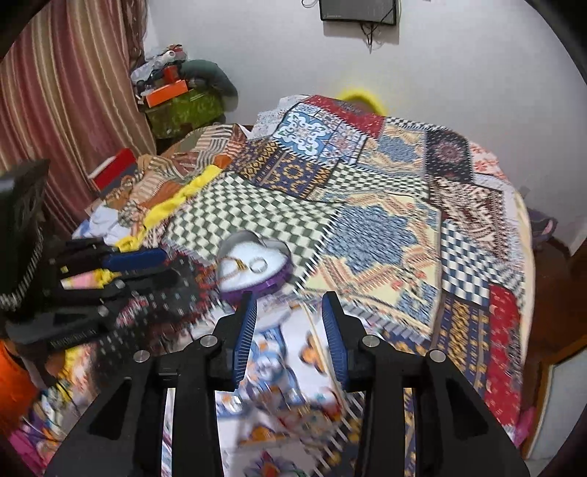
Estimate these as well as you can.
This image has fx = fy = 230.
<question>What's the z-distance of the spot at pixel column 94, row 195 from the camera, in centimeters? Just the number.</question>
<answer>118.8</answer>
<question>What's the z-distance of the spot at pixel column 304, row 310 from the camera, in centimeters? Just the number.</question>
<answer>23.1</answer>
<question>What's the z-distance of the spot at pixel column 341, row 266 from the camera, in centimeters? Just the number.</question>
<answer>28.2</answer>
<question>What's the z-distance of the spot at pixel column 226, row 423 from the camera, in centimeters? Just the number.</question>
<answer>14.3</answer>
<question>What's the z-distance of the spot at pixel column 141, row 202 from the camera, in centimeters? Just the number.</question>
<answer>69.8</answer>
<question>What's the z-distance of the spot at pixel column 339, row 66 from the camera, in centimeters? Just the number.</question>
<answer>97.9</answer>
